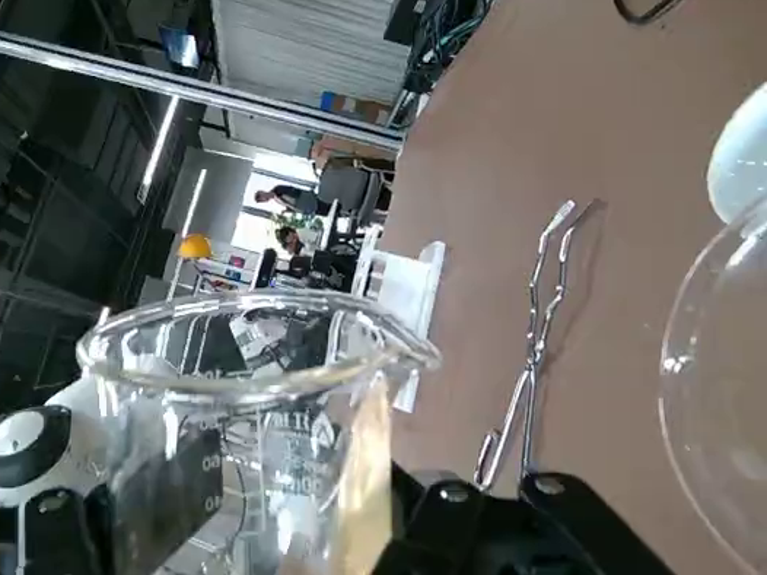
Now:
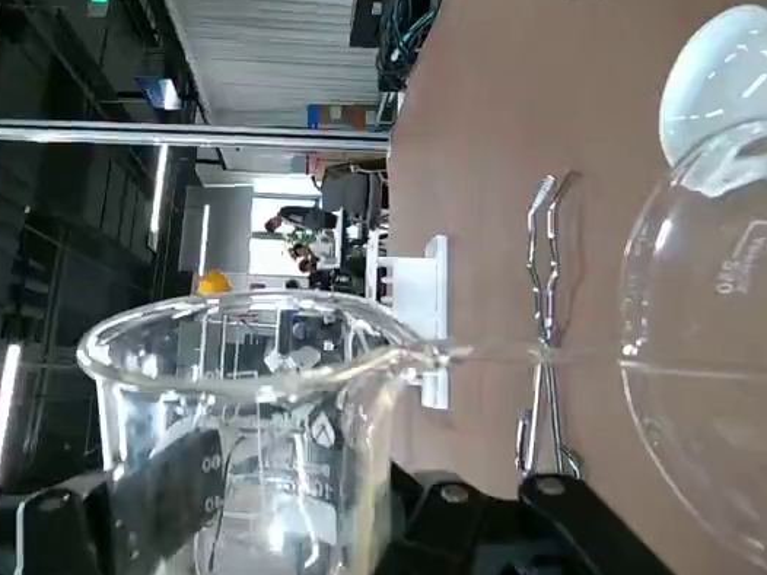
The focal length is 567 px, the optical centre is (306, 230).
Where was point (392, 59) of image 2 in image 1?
[425, 59]
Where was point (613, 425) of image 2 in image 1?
[587, 456]
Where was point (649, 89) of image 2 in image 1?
[699, 131]
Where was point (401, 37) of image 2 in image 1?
[439, 39]
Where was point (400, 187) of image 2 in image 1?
[405, 188]
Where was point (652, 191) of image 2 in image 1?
[680, 233]
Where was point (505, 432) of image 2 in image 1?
[468, 445]
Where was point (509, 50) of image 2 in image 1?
[552, 70]
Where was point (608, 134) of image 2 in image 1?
[644, 170]
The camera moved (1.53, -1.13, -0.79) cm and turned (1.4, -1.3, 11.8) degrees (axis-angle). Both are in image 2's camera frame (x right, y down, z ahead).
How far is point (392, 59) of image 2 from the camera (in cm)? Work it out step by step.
In image 1: (425, 59)
Lens distortion: small
Corrected for the turn = (425, 59) rotated by (-1.4, 1.3, -11.8) degrees = (401, 51)
Parallax in x = 401 - 392 = 9 px, too small to triangulate
Depth by eye ~ 106.0 cm
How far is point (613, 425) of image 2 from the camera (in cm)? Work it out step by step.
In image 1: (587, 456)
Lens distortion: small
Corrected for the turn = (587, 456) rotated by (-1.4, 1.3, -11.8) degrees = (649, 410)
Parallax in x = 649 - 613 = 36 px
Pixels from centre = 649 - 306 = 343 px
Depth = (focal length * move right - pixels from centre * move ahead) / parallax = (567 * 1.53 - 343 * (-0.79)) / 36 = (867.51 - (-270.97)) / 36 = 1138.48 / 36 = 31.6 cm
